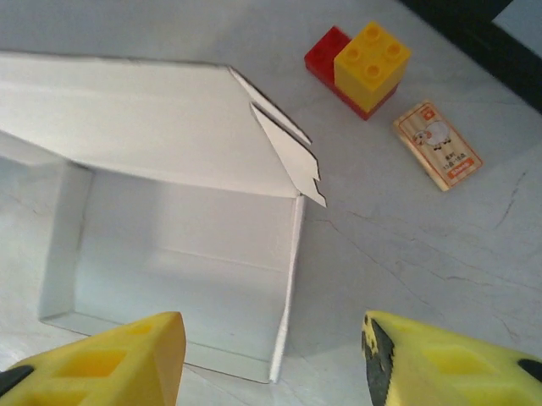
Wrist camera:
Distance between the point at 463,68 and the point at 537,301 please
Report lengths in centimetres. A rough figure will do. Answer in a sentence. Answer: The point at 463,68 and the point at 537,301 sit about 17 centimetres from each other.
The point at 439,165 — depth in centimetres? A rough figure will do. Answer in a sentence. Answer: The picture puts the point at 439,165 at a depth of 22 centimetres.
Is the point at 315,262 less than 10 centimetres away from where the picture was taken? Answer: No
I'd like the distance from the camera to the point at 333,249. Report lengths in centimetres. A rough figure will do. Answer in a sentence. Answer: In this image, the depth of the point at 333,249 is roughly 25 centimetres.
